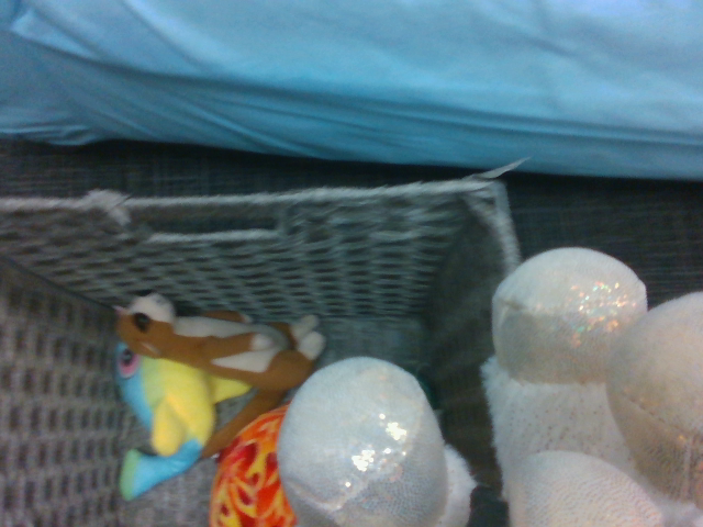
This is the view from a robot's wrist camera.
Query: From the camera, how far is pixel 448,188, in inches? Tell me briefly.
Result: Pixel 448,188 lies at roughly 15.4 inches from the camera.
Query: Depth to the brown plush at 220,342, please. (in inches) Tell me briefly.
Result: The camera is separated from the brown plush at 220,342 by 24.4 inches.
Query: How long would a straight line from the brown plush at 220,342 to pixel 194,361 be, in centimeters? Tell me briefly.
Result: Going straight from the brown plush at 220,342 to pixel 194,361 covers 2.9 centimeters.
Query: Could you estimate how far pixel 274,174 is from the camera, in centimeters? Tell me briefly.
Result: Seen from the camera, pixel 274,174 lies at a depth of 66.7 centimeters.
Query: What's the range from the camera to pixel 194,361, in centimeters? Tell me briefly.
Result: The z-distance from the camera to pixel 194,361 is 61.4 centimeters.
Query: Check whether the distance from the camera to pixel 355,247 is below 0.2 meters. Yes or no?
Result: No
